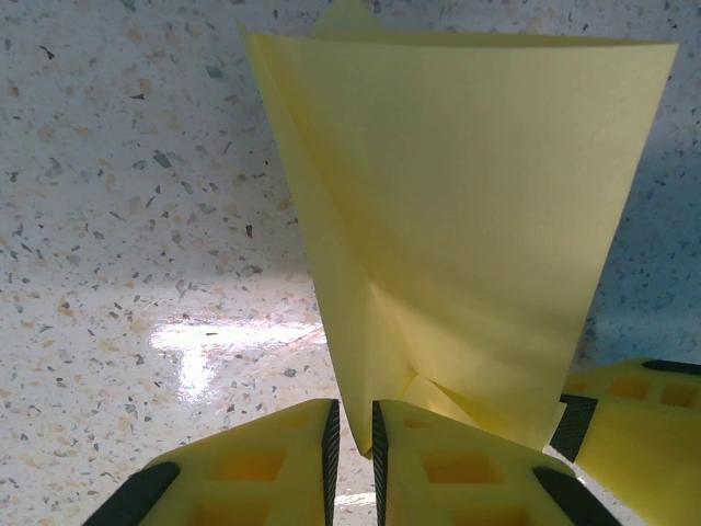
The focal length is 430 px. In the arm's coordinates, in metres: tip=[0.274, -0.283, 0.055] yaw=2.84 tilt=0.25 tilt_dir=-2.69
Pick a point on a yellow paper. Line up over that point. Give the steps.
Yellow paper: at (461, 164)
Where the gripper would land: (340, 364)
Gap right in the image ≈ 0.023 m
Gap up in the image ≈ 0.053 m
Image right, in the arm's axes = (cos(yaw), sin(yaw)) = (cos(2.84), sin(2.84)) = (-0.955, 0.297)
Image up, in the arm's axes = (-sin(yaw), cos(yaw)) = (-0.297, -0.955)
Move = gap right × image right + gap up × image up = 0.023 × (-0.955, 0.297) + 0.053 × (-0.297, -0.955) = (-0.038, -0.044) m
Goal = tip + move = (0.274, -0.283) + (-0.038, -0.044) = (0.236, -0.327) m
Distance to move = √((-0.038)² + (-0.044)²) = 0.058 m
Already lined up (within 0.02 m)? 0.058 ≥ 0.02, so no
